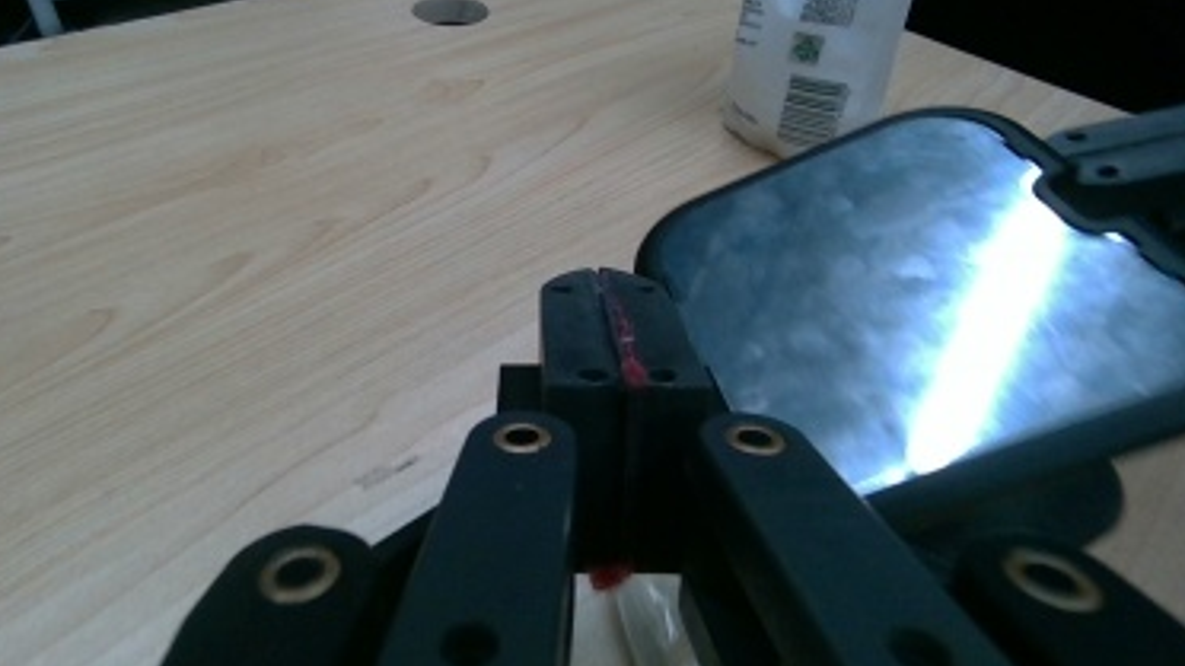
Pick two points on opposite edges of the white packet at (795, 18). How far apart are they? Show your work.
True span ≈ 6.5 cm
Edges: (742, 8), (895, 39)
Span in pixels = √((895 - 742)² + (39 - 8)²) = 156 px
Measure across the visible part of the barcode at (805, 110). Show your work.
True span ≈ 2.5 cm
Edges: (784, 105), (839, 119)
Span in pixels = √((839 - 784)² + (119 - 105)²) = 57 px
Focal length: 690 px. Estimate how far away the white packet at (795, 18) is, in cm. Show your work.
Depth = focal length · true span / span in pixels = 690 · 6.5 / 156 = 28.8 cm
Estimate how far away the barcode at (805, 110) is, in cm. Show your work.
Depth = focal length · true span / span in pixels = 690 · 2.5 / 57 = 30.3 cm
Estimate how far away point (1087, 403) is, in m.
0.08
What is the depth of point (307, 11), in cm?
43.1
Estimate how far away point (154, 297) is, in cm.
24.5
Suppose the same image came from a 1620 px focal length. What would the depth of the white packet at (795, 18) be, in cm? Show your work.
Depth = focal length · true span / span in pixels = 1620 · 6.5 / 156 = 67.5 cm
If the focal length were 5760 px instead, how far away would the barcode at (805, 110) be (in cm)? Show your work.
Depth = focal length · true span / span in pixels = 5760 · 2.5 / 57 = 252.6 cm
